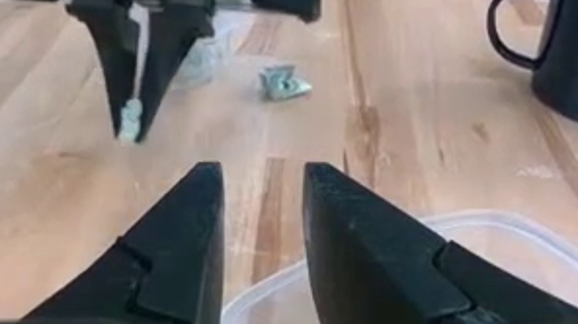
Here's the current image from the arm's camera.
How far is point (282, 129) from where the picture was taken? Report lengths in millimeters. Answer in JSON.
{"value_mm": 405}
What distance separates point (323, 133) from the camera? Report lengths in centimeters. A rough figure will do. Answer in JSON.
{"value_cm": 40}
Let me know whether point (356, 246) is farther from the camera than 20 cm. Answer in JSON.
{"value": false}
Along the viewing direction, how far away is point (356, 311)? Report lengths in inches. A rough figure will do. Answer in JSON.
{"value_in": 3}
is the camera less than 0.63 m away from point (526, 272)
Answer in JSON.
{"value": true}
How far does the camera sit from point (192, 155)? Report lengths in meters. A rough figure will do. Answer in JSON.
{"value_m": 0.38}
